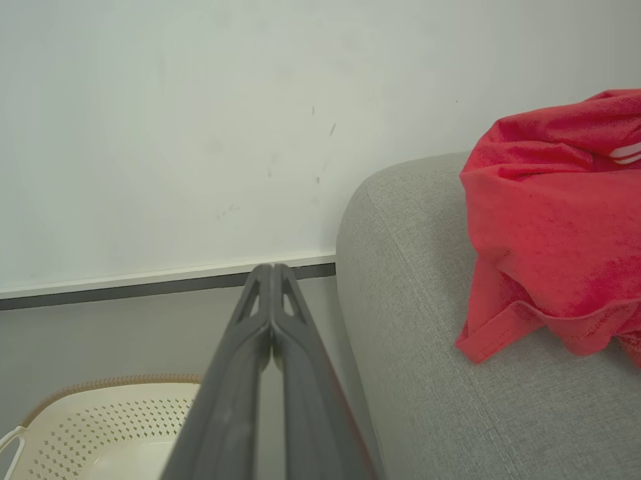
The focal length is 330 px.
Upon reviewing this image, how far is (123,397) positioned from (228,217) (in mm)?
367

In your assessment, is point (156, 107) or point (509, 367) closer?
point (509, 367)

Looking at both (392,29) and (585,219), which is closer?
(585,219)

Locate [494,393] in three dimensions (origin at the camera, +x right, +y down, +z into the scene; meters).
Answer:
(0.116, 0.103, 0.220)

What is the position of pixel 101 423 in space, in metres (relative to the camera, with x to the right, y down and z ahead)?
(-0.337, 0.283, 0.444)

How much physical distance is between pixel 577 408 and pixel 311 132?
502 mm

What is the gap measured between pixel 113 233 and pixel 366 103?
55.1 cm

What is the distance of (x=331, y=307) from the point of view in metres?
0.681

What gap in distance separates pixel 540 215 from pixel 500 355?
9.9 cm

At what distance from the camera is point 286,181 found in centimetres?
61.8

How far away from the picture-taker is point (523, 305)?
21.2 cm

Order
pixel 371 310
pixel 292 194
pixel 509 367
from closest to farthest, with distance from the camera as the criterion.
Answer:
pixel 509 367 < pixel 371 310 < pixel 292 194

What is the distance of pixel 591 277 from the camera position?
0.612 feet

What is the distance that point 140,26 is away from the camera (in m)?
0.457

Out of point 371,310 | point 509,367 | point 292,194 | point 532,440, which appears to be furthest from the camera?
point 292,194

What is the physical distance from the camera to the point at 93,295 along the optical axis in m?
0.725

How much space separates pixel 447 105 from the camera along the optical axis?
22.51 inches

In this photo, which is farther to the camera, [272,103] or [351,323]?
[272,103]

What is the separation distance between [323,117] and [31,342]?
31.10 inches

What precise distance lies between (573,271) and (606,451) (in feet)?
0.331

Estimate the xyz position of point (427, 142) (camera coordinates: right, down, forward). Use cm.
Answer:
(18.6, -17.2, 60.6)

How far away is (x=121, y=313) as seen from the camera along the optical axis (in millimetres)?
706

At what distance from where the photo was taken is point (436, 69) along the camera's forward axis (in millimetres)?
539
